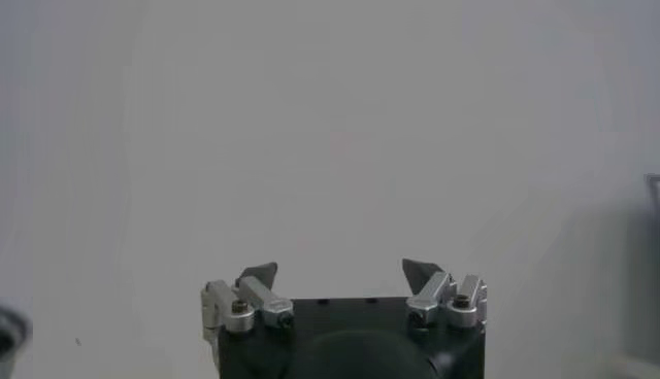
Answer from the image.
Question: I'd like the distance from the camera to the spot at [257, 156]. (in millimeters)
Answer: About 486 mm.

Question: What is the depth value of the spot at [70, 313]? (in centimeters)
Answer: Close to 45.0 cm.

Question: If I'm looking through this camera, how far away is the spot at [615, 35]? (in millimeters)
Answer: 543 mm, roughly.

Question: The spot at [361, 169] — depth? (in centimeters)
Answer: Roughly 49.5 cm from the viewpoint.

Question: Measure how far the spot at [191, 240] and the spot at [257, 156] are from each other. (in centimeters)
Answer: They're about 14.9 cm apart.

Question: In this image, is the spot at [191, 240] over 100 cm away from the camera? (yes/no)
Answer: No

